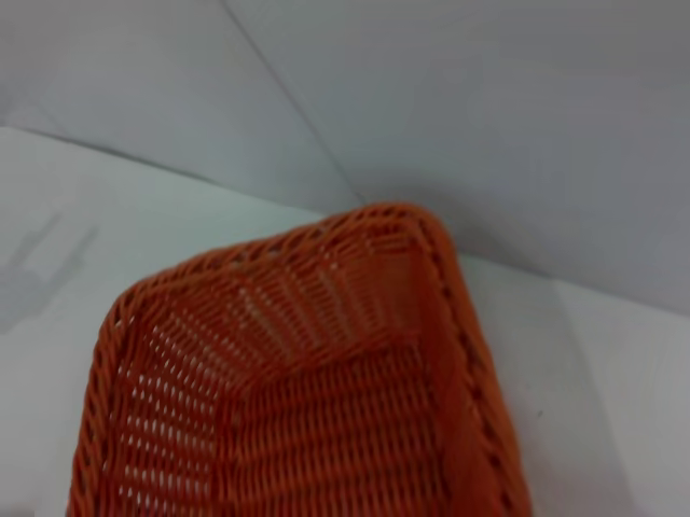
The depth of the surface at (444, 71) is 0.253 metres.
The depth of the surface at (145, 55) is 0.385 metres.
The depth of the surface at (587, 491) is 0.316 metres.
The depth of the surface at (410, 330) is 0.390 metres.
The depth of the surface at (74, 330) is 0.538 metres.
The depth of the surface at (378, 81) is 0.282 metres.
